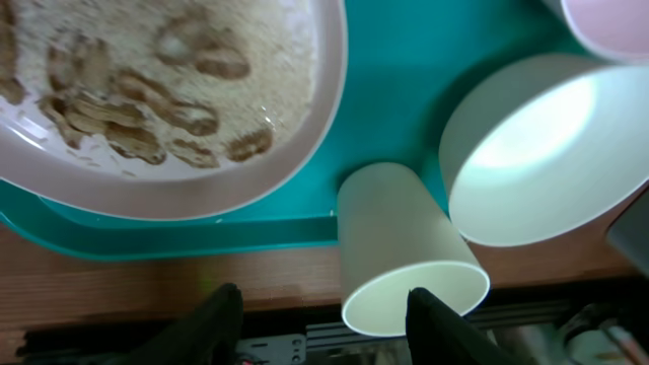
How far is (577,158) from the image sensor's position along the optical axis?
21.8cm

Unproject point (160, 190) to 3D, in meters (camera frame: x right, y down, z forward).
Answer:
(-0.097, 0.004, 0.194)

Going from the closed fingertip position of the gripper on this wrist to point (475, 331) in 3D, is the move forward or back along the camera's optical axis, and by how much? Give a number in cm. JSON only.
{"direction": "back", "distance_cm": 2.8}

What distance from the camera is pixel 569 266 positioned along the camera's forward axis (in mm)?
345

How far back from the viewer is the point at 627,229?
29.0 cm

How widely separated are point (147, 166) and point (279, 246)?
102 millimetres

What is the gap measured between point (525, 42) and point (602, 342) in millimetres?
381

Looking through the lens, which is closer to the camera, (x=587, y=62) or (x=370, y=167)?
(x=587, y=62)

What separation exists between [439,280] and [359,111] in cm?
10.6

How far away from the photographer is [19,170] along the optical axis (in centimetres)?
16.4

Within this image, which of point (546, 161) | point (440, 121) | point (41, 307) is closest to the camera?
point (440, 121)

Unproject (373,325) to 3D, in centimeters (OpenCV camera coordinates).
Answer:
(2.7, 8.1, 18.7)

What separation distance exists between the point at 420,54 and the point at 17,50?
0.177 m

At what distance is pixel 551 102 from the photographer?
0.650 ft

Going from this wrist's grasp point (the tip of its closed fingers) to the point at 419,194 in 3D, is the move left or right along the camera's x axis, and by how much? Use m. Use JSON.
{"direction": "right", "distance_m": 0.055}

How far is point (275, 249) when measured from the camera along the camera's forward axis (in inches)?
10.30

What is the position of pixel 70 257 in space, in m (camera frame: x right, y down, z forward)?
(-0.186, 0.054, 0.238)

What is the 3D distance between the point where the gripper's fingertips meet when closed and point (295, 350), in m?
0.269

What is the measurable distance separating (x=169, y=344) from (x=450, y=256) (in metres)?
0.127

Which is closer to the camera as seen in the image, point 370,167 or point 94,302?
point 370,167

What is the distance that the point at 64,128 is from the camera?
160 mm

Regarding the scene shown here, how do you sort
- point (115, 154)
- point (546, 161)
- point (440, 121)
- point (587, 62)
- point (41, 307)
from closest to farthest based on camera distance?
point (587, 62) < point (115, 154) < point (440, 121) < point (546, 161) < point (41, 307)

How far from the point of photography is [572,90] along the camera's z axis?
0.194 m

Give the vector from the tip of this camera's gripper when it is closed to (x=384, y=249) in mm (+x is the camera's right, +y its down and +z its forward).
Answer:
(30, -2, 63)

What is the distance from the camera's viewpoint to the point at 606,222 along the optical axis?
0.983 feet

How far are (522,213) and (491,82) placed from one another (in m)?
0.096

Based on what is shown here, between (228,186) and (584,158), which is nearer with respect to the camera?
(228,186)
